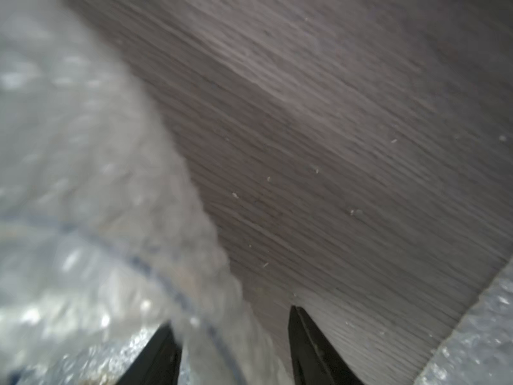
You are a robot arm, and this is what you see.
Q: Tell me the distance from the viewpoint to the bubble wrap seen at (493, 360).
A: As far as I can tell, the bubble wrap seen at (493, 360) is 0.102 meters from the camera.
Q: Does the bubble wrap seen at (493, 360) sit on the left-hand side of the gripper in this picture? (Y/N)
A: N.
Q: In the wrist cam view, is the bubble wrap seen at (493, 360) up or down from where the gripper points, and by how much?
A: Seen from the wrist camera, the bubble wrap seen at (493, 360) sits off the gripper axis vertically, at 0.023 meters down.
